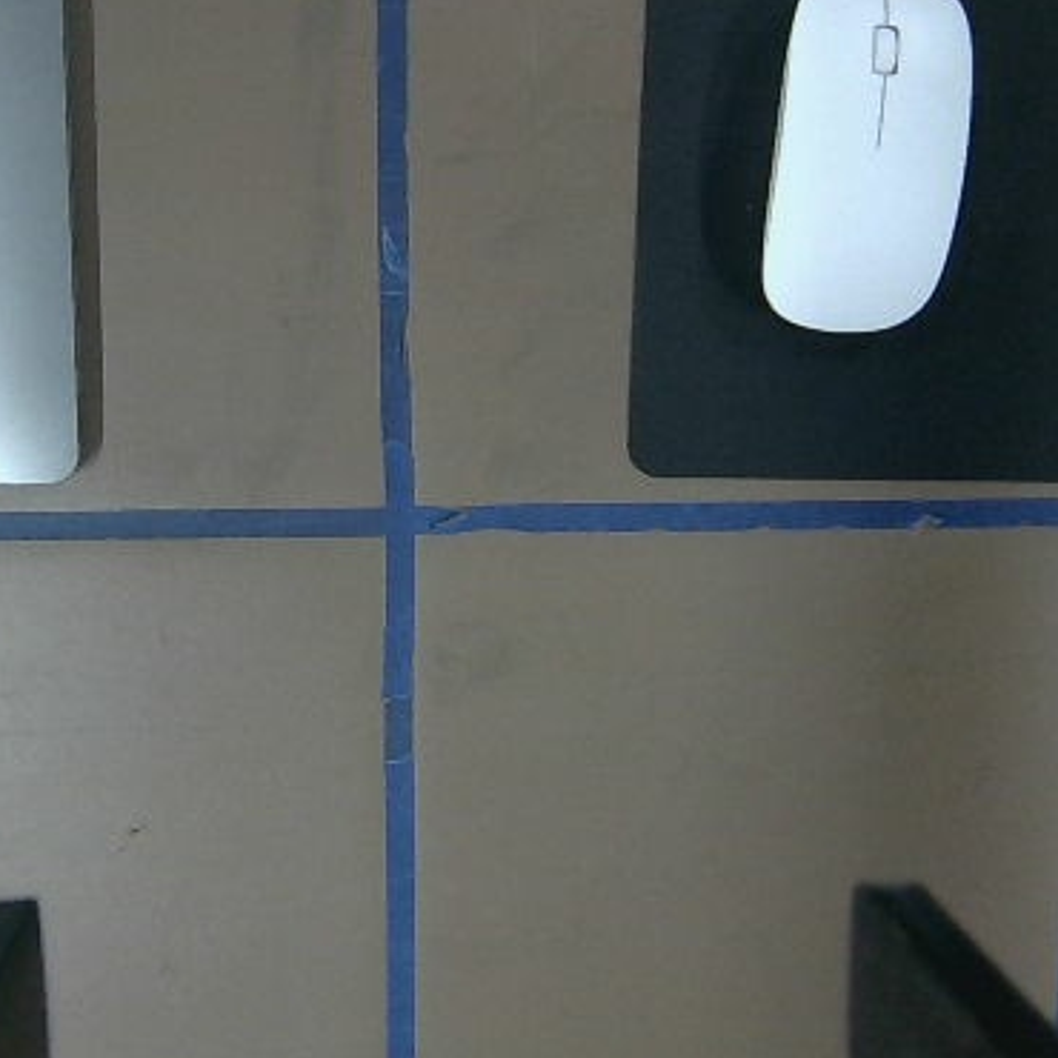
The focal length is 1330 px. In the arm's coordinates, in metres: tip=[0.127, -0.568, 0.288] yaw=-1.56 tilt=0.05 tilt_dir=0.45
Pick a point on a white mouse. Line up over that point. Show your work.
White mouse: pixel (870, 144)
Spot straight below the gripper: (396, 554)
Error right in the image ≈ 0.146 m
Error up in the image ≈ 0.129 m
Image right, in the arm's axes = (cos(yaw), sin(yaw)) = (cos(-1.56), sin(-1.56)) = (0.011, -1.000)
Image up, in the arm's axes = (-sin(yaw), cos(yaw)) = (1.000, 0.011)
Move = error right * image right + error up * image up = 0.146 * (0.011, -1.000) + 0.129 * (1.000, 0.011) = (0.131, -0.145) m
Target = tip + move = (0.127, -0.568) + (0.131, -0.145) = (0.258, -0.713) m
Distance to move = sqrt(0.131^2 + (-0.145)^2) = 0.195 m
Already lined up (within 0.02 m)? 0.195 >= 0.02, so no
